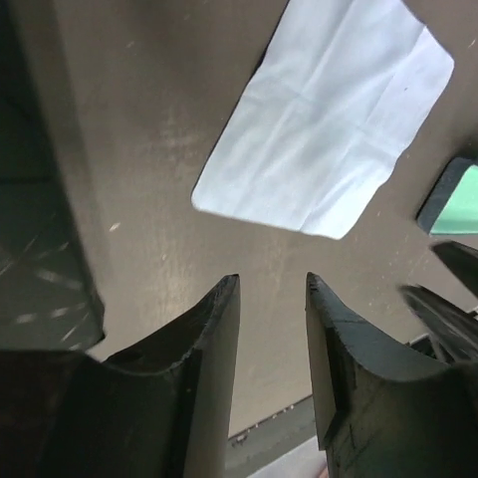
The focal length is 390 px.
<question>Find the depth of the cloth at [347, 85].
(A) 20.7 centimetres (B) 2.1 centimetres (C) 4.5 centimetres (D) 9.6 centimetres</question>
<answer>(A) 20.7 centimetres</answer>
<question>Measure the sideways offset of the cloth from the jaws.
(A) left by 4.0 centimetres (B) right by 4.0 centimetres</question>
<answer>(B) right by 4.0 centimetres</answer>
